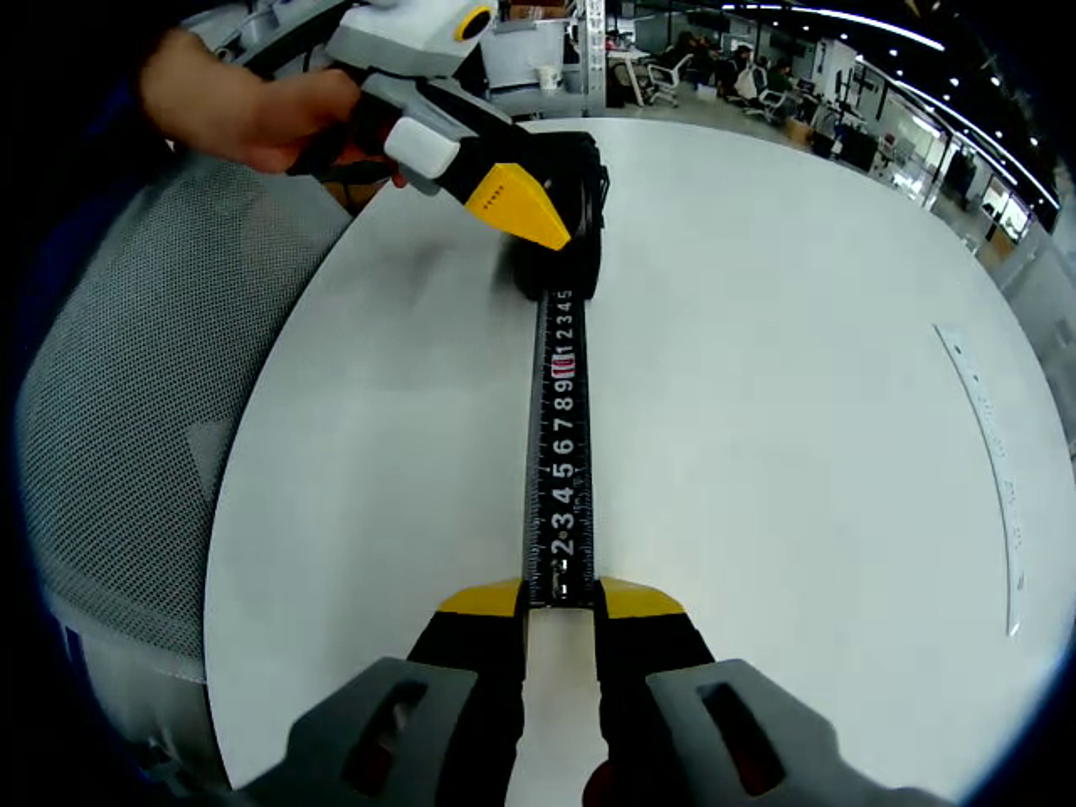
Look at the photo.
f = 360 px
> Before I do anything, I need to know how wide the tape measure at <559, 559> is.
23 mm.
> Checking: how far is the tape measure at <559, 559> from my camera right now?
113 mm.
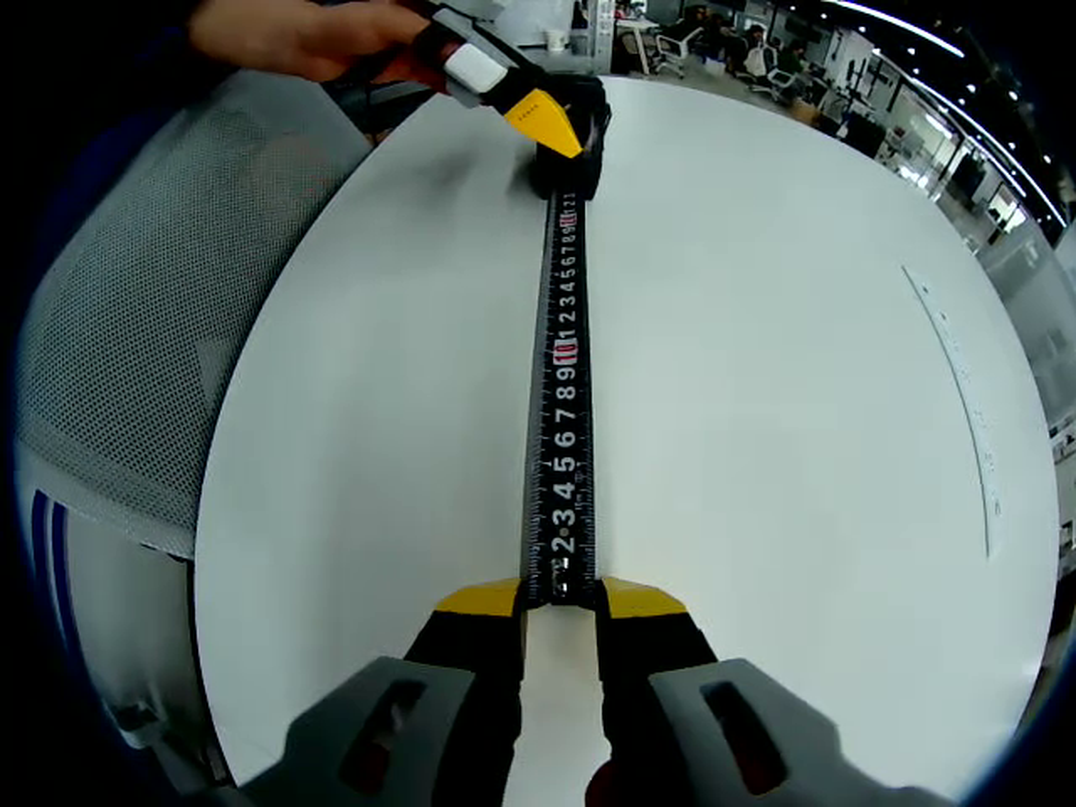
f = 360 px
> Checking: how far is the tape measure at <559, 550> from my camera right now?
114 mm.
